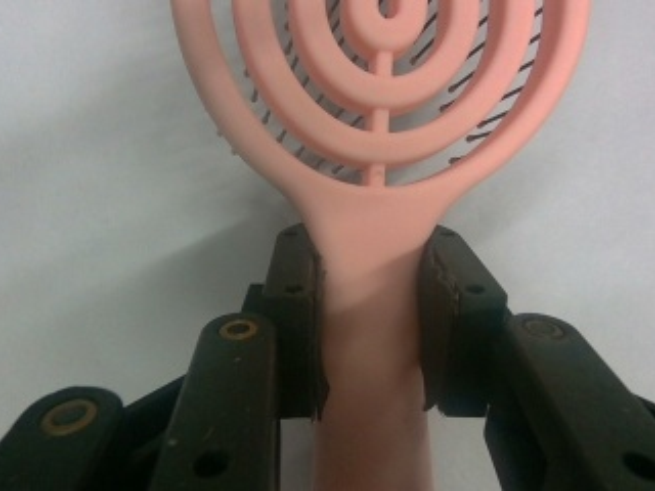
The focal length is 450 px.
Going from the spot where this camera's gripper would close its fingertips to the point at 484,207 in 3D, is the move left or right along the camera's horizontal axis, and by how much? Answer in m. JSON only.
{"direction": "right", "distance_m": 0.033}

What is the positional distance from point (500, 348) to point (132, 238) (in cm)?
9.5

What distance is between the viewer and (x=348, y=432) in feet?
0.263

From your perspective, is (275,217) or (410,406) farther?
(275,217)

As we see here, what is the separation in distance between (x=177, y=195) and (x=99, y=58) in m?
0.043

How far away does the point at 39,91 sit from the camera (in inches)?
4.70

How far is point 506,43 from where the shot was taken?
71 mm

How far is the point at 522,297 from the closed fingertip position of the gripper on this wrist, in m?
0.044

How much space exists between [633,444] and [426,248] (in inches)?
1.56

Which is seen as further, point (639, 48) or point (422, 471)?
point (639, 48)

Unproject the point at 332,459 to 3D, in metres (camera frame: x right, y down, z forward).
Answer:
(0.001, 0.039, 0.081)

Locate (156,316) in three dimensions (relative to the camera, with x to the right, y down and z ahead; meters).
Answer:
(-0.046, 0.019, 0.118)

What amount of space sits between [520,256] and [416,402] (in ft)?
0.189

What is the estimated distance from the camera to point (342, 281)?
0.250ft

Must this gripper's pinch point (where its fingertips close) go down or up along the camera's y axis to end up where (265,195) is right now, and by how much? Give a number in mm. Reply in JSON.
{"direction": "up", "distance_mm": 21}

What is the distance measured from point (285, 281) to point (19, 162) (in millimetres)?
96

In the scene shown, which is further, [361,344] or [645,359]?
[645,359]

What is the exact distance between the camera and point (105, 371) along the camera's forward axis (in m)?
0.118

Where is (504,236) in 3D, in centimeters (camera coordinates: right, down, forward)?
(4.7, -0.2, 11.9)

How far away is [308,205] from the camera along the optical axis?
0.239ft

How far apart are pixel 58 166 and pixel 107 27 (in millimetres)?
40

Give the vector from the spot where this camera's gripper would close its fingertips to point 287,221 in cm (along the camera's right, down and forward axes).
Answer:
(-1.9, -1.4, 0.5)

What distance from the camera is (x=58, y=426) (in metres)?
0.053

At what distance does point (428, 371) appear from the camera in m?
0.077

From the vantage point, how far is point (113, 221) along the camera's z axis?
11.9cm
